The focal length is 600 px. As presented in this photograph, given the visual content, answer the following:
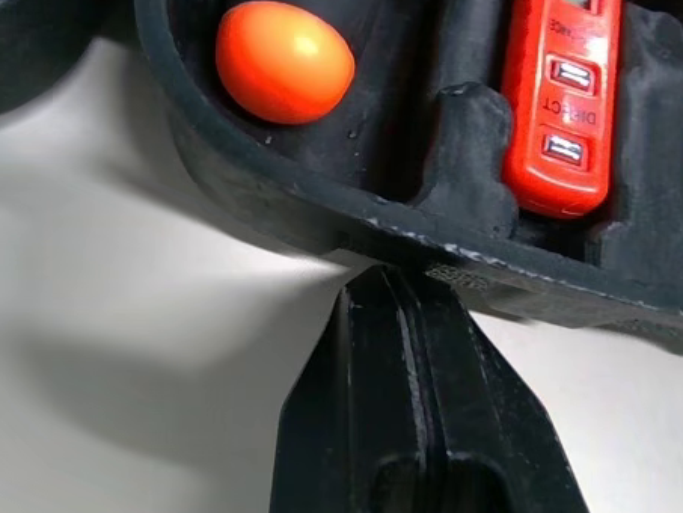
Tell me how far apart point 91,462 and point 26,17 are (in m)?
0.066

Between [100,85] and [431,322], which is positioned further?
[100,85]

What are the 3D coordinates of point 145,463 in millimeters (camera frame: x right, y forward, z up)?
(-30, 91, -32)

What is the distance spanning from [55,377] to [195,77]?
51mm

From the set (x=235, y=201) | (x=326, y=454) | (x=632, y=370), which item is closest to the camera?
(x=326, y=454)

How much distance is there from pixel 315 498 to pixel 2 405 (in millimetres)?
58

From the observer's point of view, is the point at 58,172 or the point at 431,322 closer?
the point at 431,322

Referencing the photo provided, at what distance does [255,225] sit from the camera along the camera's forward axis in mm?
95

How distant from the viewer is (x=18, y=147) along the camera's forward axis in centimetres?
9.9

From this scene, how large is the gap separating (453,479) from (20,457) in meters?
0.066

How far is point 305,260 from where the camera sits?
103mm

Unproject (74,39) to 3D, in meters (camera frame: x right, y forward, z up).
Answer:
(-0.044, 0.098, 0.036)

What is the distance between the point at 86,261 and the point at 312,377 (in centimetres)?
4.7

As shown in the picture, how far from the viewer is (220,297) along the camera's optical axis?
99 millimetres

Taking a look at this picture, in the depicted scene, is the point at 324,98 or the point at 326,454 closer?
the point at 326,454

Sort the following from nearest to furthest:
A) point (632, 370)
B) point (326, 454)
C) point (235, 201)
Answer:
point (326, 454)
point (235, 201)
point (632, 370)

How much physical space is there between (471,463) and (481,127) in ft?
0.173

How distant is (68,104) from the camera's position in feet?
0.339

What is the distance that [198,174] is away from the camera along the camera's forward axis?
0.090 m

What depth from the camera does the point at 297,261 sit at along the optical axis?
0.338 ft

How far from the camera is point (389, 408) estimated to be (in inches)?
2.46

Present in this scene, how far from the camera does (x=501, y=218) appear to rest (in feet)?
0.288

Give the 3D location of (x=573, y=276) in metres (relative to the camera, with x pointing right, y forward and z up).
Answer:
(0.031, 0.078, -0.003)
